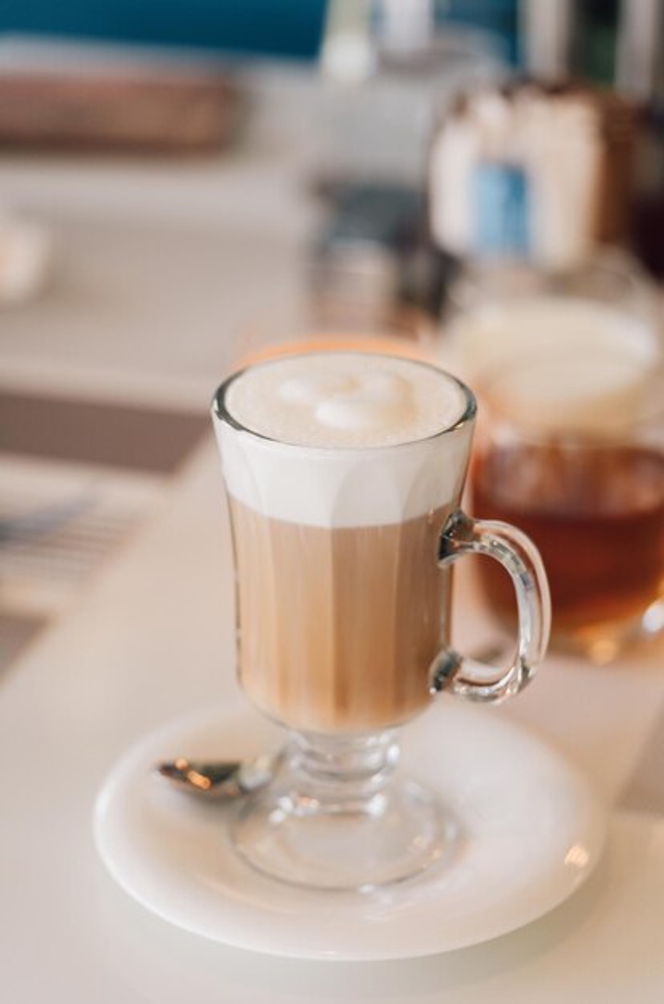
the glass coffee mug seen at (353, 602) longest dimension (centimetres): 15.6
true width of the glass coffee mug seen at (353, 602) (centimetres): 9.0
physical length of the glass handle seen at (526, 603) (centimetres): 5.2
